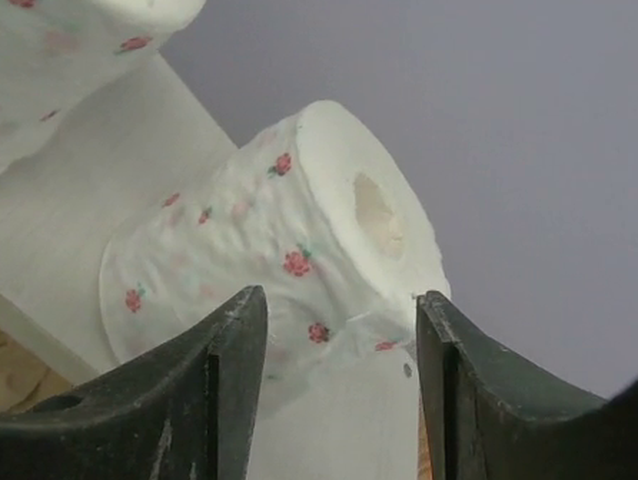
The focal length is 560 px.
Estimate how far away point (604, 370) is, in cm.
63.0
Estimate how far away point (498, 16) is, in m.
0.432
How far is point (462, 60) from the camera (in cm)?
45.4
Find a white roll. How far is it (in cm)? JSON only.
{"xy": [311, 215], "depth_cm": 19.7}
